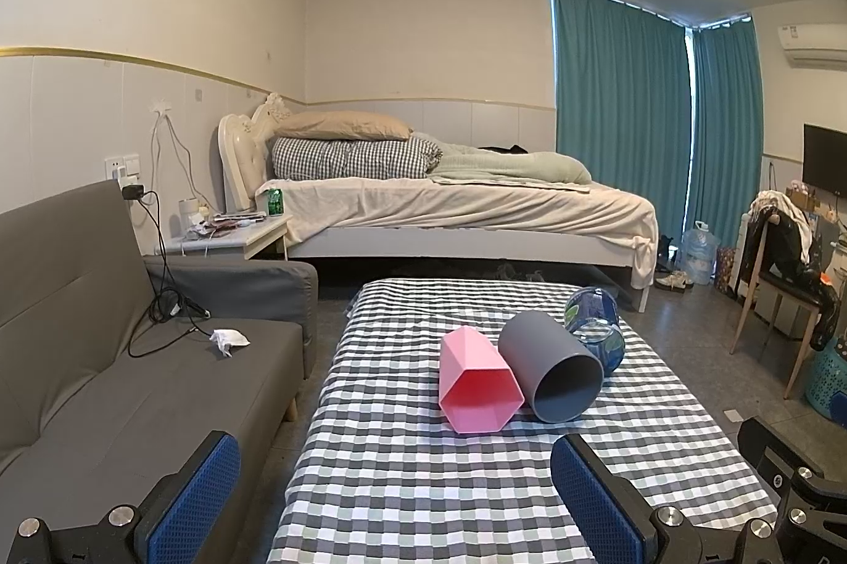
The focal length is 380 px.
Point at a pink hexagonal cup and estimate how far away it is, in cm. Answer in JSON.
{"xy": [478, 383], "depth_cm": 28.4}
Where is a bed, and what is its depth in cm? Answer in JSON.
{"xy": [440, 201], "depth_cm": 159.4}
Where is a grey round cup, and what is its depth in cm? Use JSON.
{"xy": [551, 365], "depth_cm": 28.8}
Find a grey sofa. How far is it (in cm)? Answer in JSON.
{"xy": [70, 368], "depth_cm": 62.7}
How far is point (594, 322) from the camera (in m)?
0.349
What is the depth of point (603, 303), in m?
0.376
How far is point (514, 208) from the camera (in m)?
1.570
